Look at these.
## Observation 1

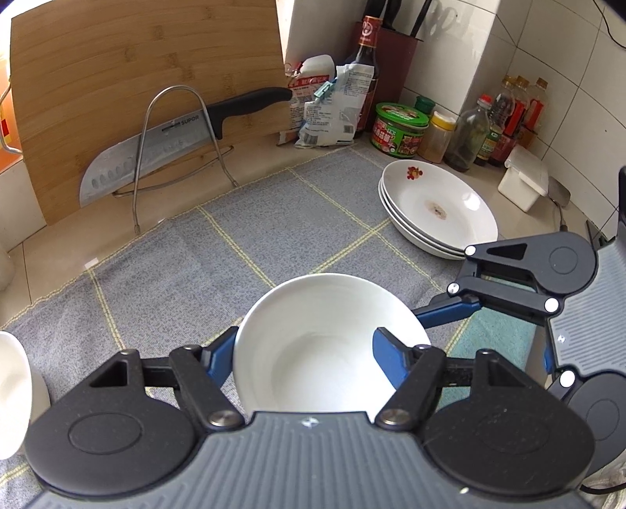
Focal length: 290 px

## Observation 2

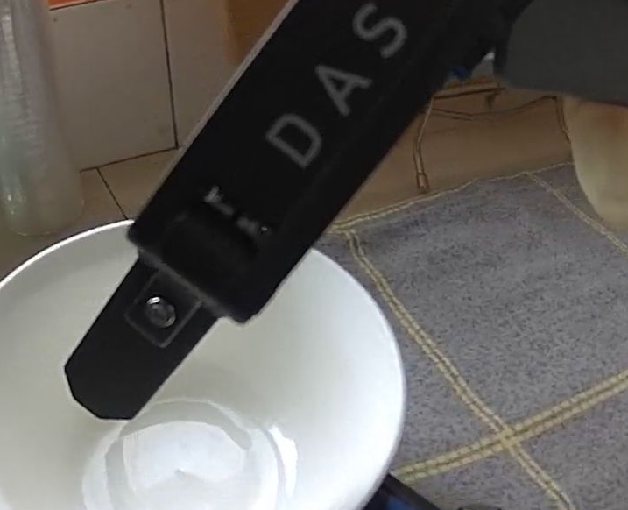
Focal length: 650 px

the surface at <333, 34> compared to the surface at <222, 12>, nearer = The surface at <333, 34>.
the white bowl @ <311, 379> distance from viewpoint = 16.0cm.
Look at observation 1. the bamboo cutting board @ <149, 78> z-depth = 23.2cm.
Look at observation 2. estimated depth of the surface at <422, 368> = 25.5cm.
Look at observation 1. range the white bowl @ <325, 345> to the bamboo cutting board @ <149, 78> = 31.3cm.
